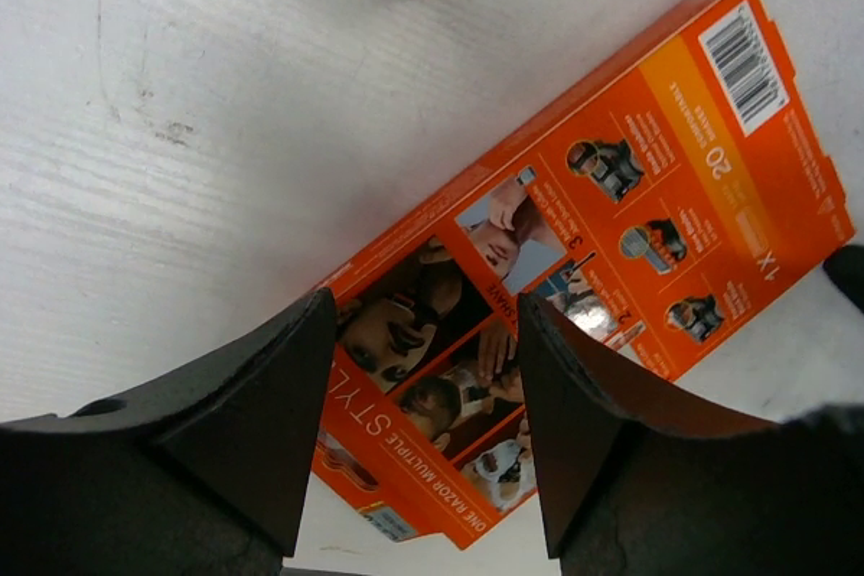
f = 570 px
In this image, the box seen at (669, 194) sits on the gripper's right.
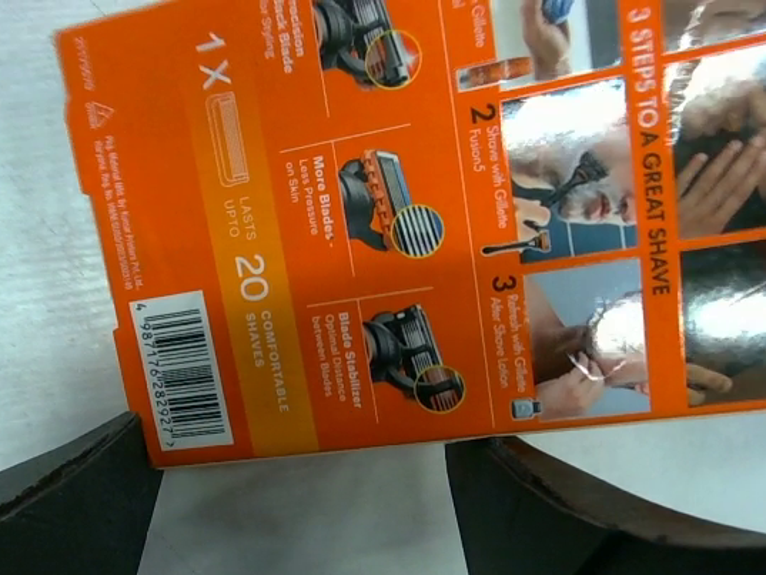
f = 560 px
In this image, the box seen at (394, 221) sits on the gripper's right.
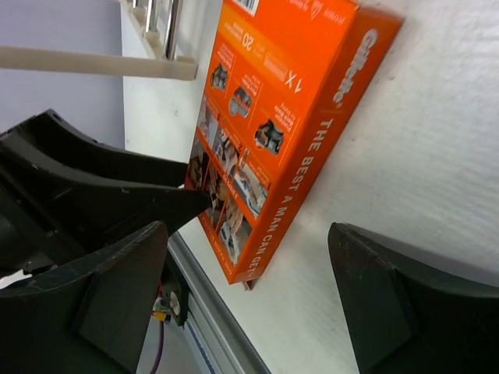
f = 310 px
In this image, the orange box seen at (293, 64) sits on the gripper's right.
